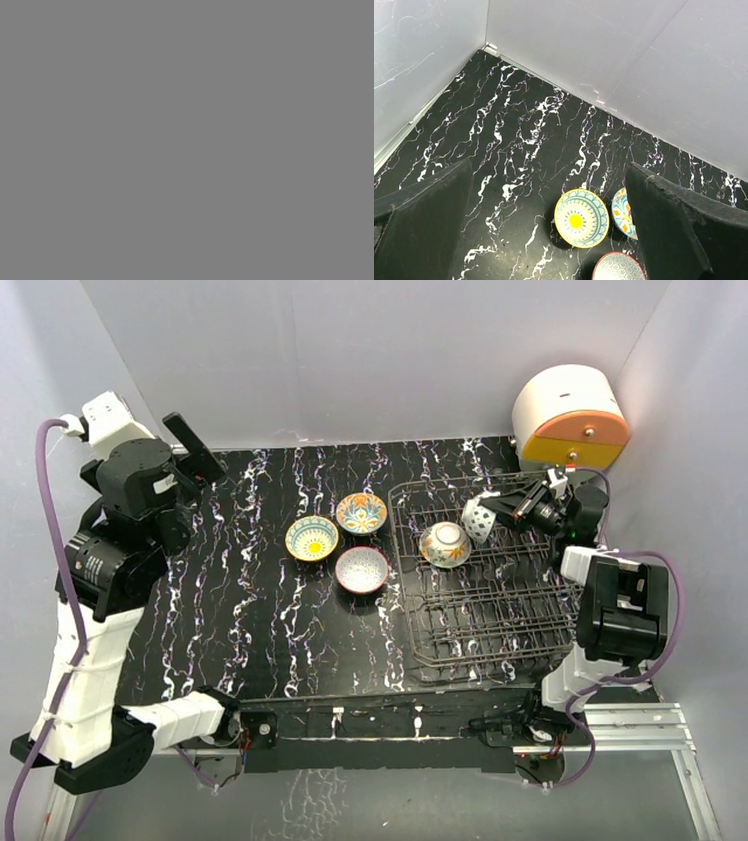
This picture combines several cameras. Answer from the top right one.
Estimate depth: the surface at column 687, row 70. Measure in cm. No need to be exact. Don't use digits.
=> Sixty-four centimetres.
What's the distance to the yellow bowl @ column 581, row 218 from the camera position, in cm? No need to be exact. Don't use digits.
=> Sixty-one centimetres.
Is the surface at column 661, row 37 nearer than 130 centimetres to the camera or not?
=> Yes.
